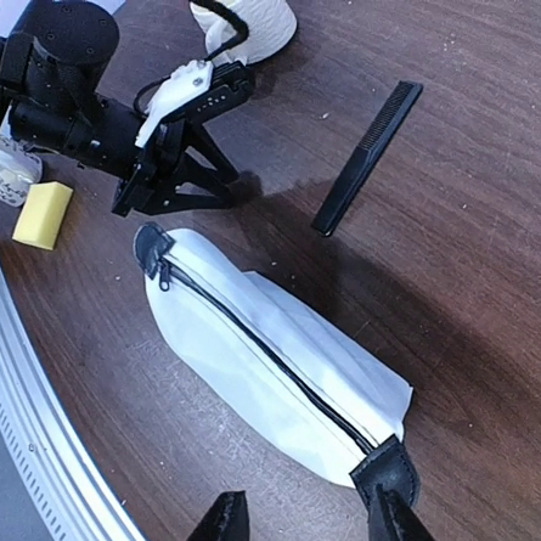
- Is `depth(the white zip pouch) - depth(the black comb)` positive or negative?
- negative
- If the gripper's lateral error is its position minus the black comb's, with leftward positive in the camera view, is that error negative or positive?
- positive
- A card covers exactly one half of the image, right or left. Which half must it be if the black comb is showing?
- left
